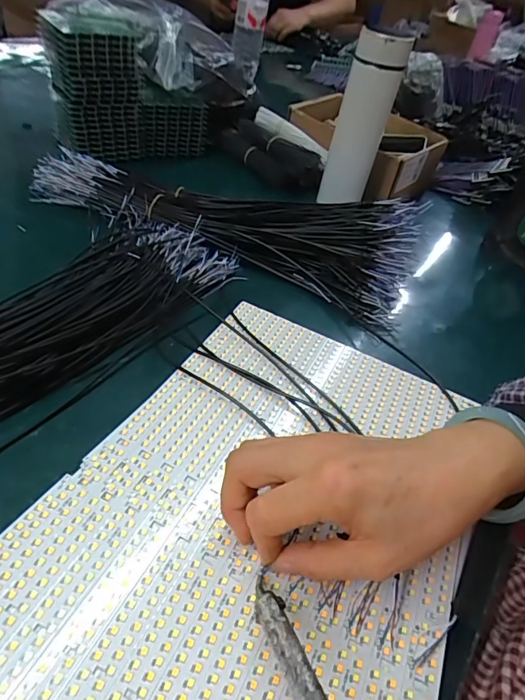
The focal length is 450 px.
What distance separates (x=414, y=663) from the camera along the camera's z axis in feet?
0.770

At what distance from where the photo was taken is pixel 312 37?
1834mm

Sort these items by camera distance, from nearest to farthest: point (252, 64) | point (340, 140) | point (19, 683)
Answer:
point (19, 683) < point (340, 140) < point (252, 64)

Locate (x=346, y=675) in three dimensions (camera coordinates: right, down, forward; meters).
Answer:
(0.042, 0.165, 0.226)

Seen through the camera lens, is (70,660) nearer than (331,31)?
Yes

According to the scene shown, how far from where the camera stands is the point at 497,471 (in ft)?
0.773

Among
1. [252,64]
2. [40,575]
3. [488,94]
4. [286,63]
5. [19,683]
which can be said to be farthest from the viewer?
[286,63]

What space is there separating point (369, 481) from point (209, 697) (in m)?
0.126

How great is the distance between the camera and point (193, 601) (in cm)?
23.8

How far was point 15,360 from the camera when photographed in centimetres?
33.4

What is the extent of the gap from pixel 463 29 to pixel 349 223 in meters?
2.111

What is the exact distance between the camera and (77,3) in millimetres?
626

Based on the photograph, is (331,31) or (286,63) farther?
(331,31)

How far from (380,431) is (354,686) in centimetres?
16.8

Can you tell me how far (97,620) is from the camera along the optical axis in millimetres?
225

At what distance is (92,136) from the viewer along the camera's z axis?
639mm

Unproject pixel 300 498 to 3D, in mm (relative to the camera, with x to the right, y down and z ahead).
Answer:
(18, 72, 215)

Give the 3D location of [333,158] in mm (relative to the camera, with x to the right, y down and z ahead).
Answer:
(112, -303, 704)

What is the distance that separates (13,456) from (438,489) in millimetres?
276

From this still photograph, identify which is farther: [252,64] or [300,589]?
[252,64]

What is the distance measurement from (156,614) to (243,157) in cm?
69.2

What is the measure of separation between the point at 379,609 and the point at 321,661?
4.4 centimetres

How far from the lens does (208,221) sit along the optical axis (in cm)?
52.9
